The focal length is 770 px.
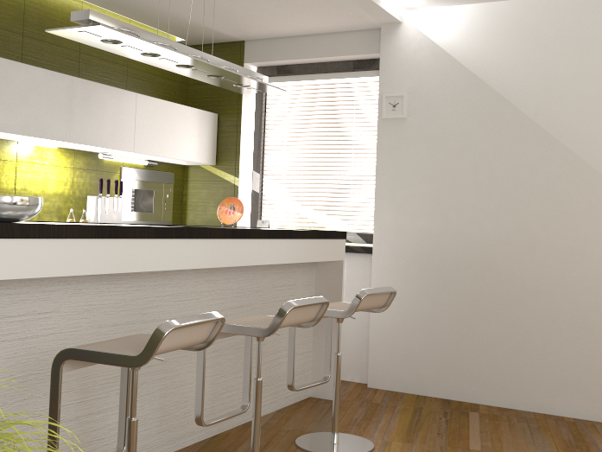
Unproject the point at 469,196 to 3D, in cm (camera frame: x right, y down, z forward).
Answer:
(116, -20, 532)

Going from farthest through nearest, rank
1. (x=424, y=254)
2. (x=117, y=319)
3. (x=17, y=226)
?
(x=424, y=254), (x=117, y=319), (x=17, y=226)

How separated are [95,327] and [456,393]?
9.52 feet

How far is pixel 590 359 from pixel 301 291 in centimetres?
189

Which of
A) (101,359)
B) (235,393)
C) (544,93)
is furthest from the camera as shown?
(544,93)

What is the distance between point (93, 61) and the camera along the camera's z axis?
5.52 m

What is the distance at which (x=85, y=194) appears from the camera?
18.1 ft

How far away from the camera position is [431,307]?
543 centimetres

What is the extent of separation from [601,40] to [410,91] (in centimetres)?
130

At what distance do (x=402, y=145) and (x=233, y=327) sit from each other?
274 cm

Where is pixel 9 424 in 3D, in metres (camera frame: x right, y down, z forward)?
(-0.47, 0.32, 1.24)

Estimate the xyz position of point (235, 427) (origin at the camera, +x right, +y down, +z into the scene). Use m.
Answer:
(-0.37, 1.14, 4.39)

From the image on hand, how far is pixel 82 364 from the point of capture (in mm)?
2639

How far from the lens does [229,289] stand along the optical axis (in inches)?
169

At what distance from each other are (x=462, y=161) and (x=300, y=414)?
80.7 inches

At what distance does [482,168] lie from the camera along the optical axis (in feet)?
17.3

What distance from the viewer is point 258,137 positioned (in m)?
6.41

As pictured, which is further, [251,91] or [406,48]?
[406,48]

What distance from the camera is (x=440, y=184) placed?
541 cm

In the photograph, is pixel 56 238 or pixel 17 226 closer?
pixel 17 226

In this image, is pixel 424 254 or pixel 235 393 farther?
pixel 424 254

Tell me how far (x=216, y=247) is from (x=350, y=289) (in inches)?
88.1

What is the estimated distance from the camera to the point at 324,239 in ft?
16.0
